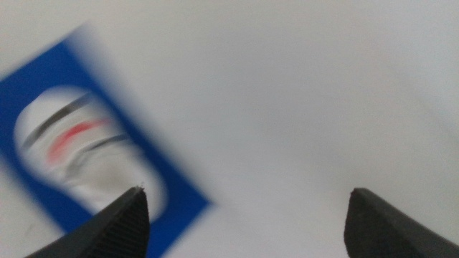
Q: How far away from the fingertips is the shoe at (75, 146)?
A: Approximately 18.9 centimeters
